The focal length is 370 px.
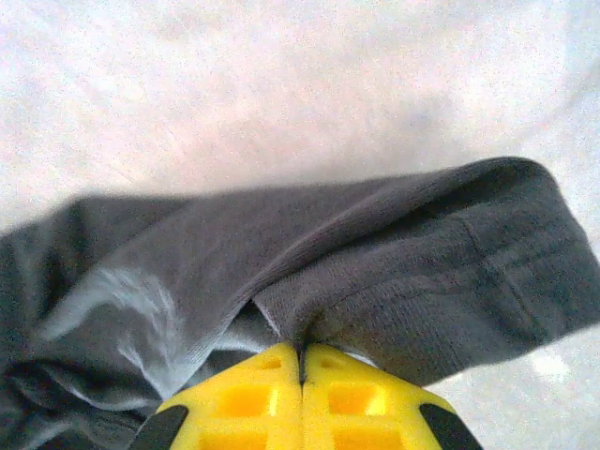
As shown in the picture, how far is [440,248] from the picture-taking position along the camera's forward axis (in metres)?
0.101

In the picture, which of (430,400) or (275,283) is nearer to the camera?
(430,400)

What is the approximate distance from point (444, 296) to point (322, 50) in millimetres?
117

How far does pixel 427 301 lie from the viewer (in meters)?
0.094

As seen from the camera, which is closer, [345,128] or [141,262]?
[345,128]

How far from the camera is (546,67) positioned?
138 mm

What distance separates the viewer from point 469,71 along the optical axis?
0.479ft

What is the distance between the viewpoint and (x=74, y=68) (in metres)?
0.198

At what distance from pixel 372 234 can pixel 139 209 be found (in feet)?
0.486

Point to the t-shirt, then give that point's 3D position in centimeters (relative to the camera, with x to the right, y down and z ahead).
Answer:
(394, 272), at (2.6, 1.2, 9.9)

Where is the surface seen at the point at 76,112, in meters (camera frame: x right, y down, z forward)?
(-0.123, -0.064, 0.205)

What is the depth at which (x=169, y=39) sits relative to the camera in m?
0.178

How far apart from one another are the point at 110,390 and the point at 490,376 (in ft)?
0.687

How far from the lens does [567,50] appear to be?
13.5 centimetres

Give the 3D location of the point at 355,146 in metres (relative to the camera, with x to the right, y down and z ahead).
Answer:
(0.027, -0.036, 0.166)

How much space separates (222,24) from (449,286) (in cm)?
15.0

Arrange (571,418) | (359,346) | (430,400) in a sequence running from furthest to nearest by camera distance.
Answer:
(571,418) > (359,346) > (430,400)

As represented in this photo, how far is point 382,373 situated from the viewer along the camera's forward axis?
7.3 cm
